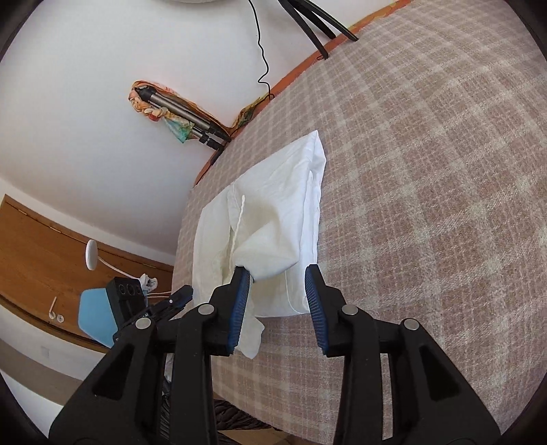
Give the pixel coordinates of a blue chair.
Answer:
(96, 318)

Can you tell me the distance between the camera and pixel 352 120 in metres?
0.219

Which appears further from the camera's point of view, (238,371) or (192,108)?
(192,108)

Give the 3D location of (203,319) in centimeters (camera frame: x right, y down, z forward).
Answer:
(-2.7, 3.9, 7.1)

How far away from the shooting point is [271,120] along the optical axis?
15.57 inches

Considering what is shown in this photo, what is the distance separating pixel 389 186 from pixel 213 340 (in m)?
0.168

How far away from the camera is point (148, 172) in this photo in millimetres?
778

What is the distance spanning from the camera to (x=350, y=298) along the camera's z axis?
0.155 metres

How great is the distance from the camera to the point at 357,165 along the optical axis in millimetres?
195

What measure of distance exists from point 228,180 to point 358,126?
1.044 ft

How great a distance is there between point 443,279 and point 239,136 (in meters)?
0.524

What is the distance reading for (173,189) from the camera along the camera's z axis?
892mm

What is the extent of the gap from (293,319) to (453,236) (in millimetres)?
159

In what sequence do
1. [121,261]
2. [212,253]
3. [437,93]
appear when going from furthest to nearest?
[121,261], [212,253], [437,93]

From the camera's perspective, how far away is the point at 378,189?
0.168m

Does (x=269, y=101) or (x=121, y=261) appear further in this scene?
(x=121, y=261)

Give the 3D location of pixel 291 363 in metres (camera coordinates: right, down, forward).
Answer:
(0.017, 0.145, 0.172)

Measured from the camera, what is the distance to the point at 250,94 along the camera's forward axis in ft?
1.635
